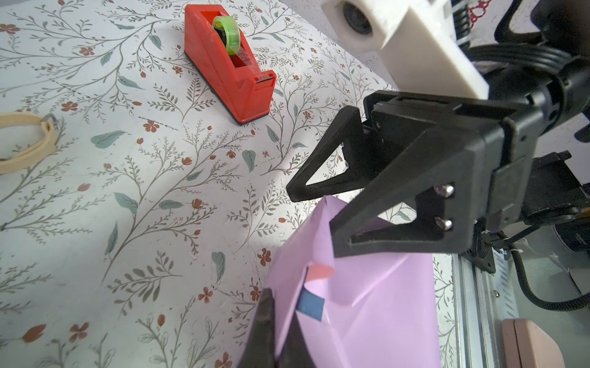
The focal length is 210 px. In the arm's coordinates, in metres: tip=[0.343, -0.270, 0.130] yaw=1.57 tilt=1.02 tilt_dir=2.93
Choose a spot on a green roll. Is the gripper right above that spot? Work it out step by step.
Green roll: pixel (224, 22)
Going straight down, the gripper lands at: (233, 305)
Gap right in the picture ≈ -0.051 m
Gap up in the picture ≈ 0.300 m
Picture right, in the arm's axes = (cos(yaw), sin(yaw)) = (cos(1.57), sin(1.57)) = (0.001, 1.000)
Picture up, in the arm's axes = (-sin(yaw), cos(yaw)) = (-1.000, 0.001)
Move = gap right × picture right + gap up × picture up = -0.051 × (0.001, 1.000) + 0.300 × (-1.000, 0.001) = (-0.300, -0.051) m
Target = tip + move = (0.343, -0.270) + (-0.300, -0.051) = (0.043, -0.321) m
Distance to move = √((-0.300)² + (-0.051)²) = 0.304 m
Lined up (within 0.02 m)? 0.304 ≥ 0.02, so no
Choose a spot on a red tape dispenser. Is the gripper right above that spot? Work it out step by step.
Red tape dispenser: pixel (218, 50)
Going straight down, the gripper lands at: (233, 305)
Gap right in the picture ≈ -0.054 m
Gap up in the picture ≈ 0.271 m
Picture right, in the arm's axes = (cos(yaw), sin(yaw)) = (cos(1.57), sin(1.57)) = (0.001, 1.000)
Picture up, in the arm's axes = (-sin(yaw), cos(yaw)) = (-1.000, 0.001)
Move = gap right × picture right + gap up × picture up = -0.054 × (0.001, 1.000) + 0.271 × (-1.000, 0.001) = (-0.271, -0.054) m
Target = tip + move = (0.343, -0.270) + (-0.271, -0.054) = (0.072, -0.324) m
Distance to move = √((-0.271)² + (-0.054)²) = 0.276 m
Lined up (within 0.02 m)? 0.276 ≥ 0.02, so no
